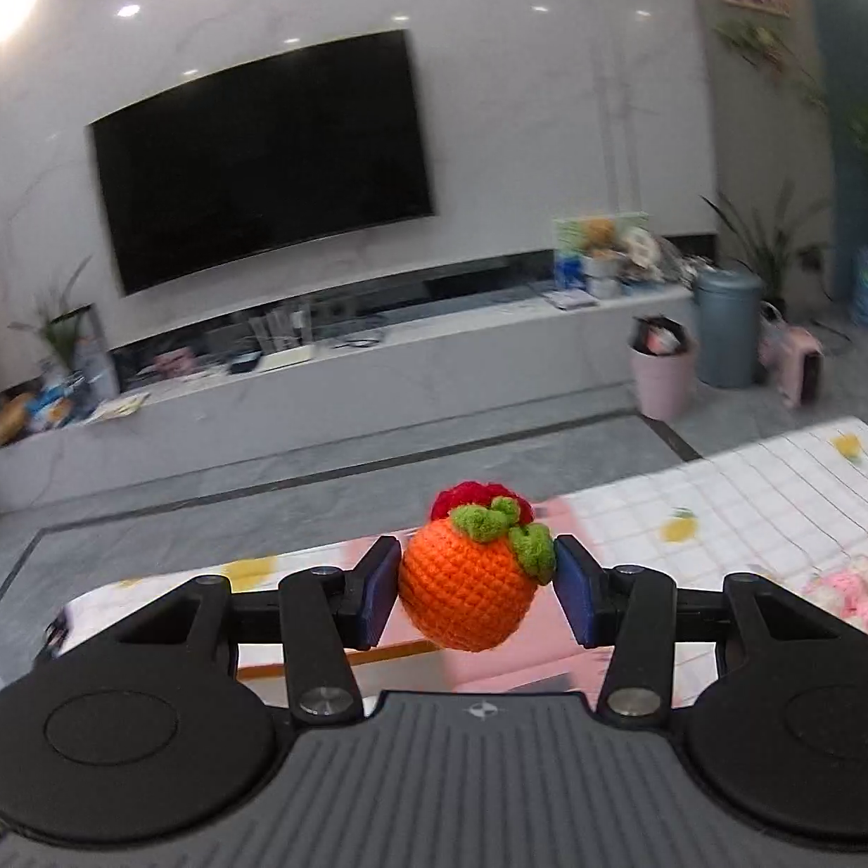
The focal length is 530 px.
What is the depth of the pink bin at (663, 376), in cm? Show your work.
Physical size ≈ 32.5 cm
Opposite edges: (660, 315), (663, 422)
Size in pixels = √((663 − 660)² + (422 − 315)²) = 107 px
Distance from the camera = focal length × physical size ÷ size in pixels = 530 × 32.5 ÷ 107 = 161.0 cm
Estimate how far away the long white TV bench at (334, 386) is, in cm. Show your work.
Physical size ≈ 30.5 cm
Opposite edges: (327, 349), (345, 438)
Size in pixels = √((345 − 327)² + (438 − 349)²) = 91 px
Distance from the camera = focal length × physical size ÷ size in pixels = 530 × 30.5 ÷ 91 = 177.6 cm
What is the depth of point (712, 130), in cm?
171.8
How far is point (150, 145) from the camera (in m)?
1.309
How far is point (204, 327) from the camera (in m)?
1.720
